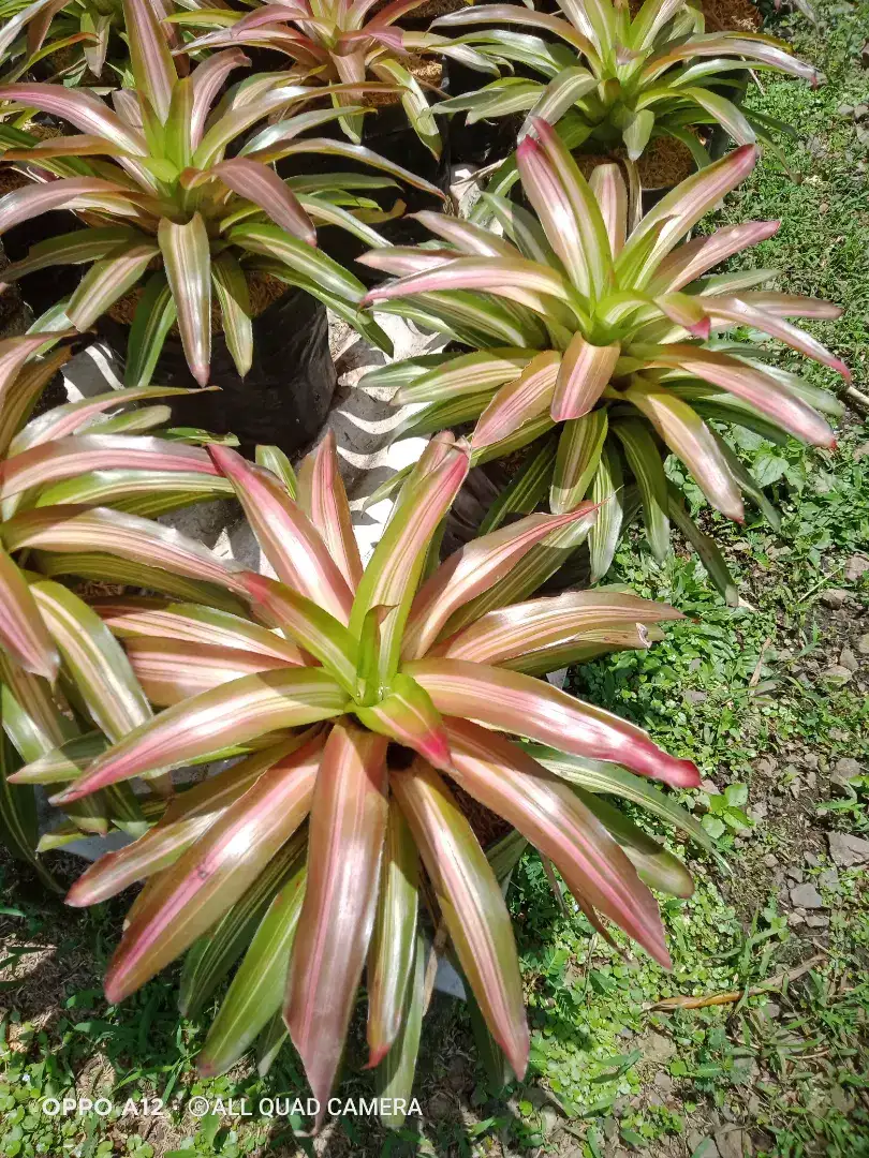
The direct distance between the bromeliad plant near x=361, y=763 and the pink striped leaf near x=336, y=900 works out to 77 mm.
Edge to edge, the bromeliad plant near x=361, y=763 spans 386 mm.
